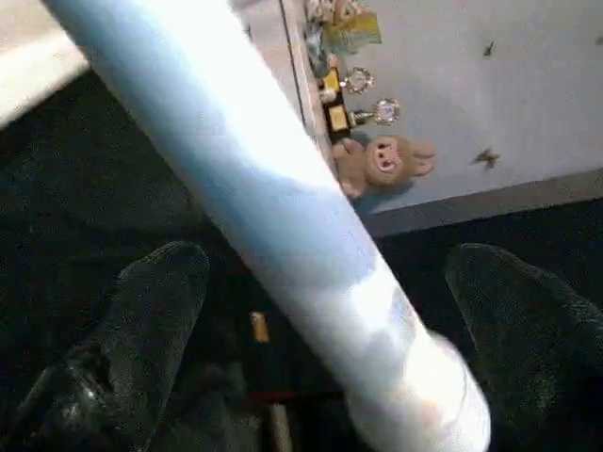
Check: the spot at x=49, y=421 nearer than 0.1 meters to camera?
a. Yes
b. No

a

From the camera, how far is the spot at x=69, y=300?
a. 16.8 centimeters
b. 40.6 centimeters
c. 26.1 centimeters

c

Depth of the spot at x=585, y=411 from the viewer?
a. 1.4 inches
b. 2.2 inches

b

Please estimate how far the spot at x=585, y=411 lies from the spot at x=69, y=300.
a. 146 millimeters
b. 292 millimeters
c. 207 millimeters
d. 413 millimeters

b

